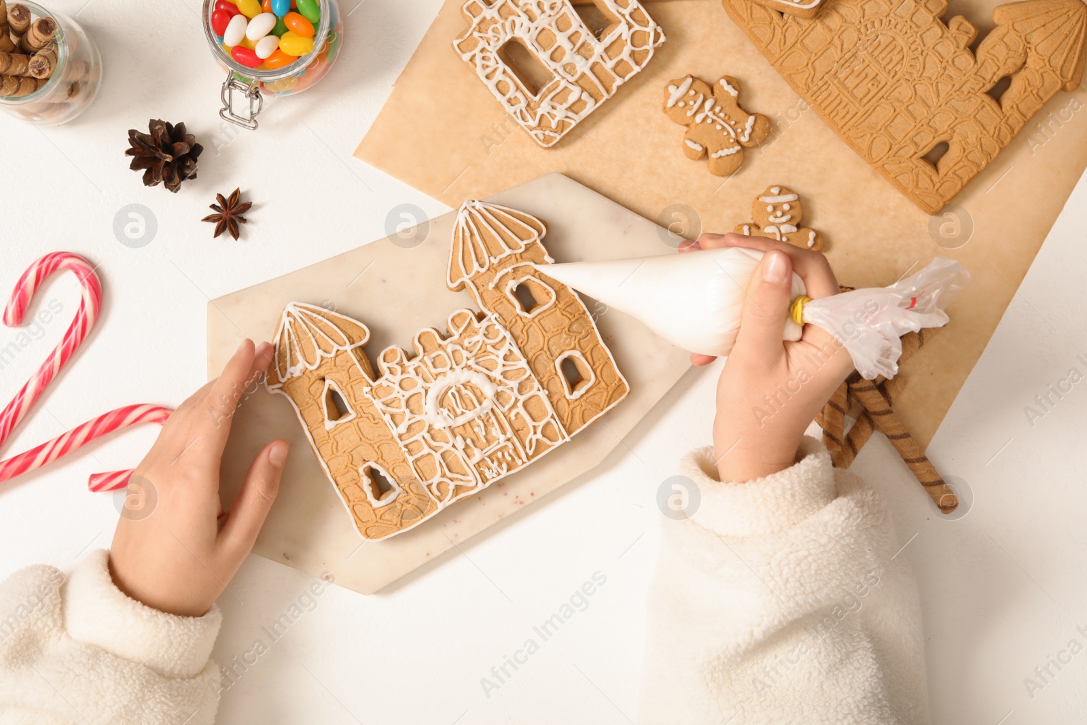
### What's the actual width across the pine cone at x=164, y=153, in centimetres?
Approximately 4.4 centimeters

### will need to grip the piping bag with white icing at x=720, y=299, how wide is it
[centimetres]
Approximately 5.4 centimeters

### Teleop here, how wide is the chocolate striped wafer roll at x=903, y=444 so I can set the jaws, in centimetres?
Approximately 1.3 centimeters

